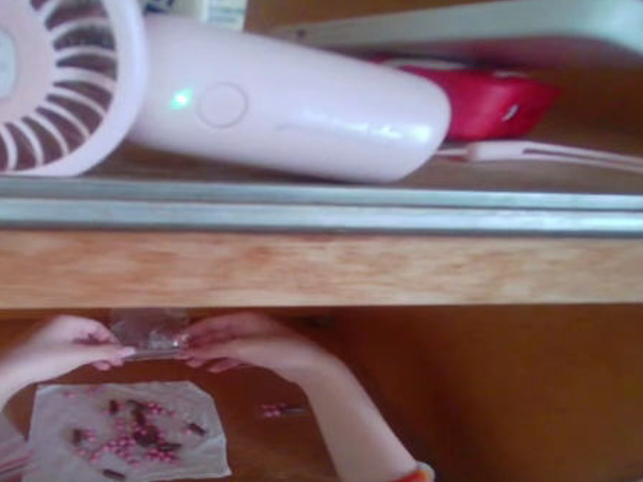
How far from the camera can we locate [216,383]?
0.446 metres

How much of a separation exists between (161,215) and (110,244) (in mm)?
13

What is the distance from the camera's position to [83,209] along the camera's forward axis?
0.270 ft

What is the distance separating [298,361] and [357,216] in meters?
0.261

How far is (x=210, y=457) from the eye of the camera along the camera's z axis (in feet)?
1.146

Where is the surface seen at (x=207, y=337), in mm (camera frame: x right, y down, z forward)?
(-97, 110, 393)

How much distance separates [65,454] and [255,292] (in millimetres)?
349

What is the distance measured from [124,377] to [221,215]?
415mm

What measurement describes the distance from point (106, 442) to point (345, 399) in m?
0.209

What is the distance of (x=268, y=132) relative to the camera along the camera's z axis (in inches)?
4.37

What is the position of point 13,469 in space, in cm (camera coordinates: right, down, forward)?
(-23.3, 23.4, 27.7)

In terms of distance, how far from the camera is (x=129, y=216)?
0.086m

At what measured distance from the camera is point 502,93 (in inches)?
8.60

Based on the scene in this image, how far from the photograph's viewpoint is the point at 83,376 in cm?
40.6

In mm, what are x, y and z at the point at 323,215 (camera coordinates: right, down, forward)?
(0, -7, 103)

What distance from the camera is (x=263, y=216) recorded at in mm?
98

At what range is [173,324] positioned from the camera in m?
0.381
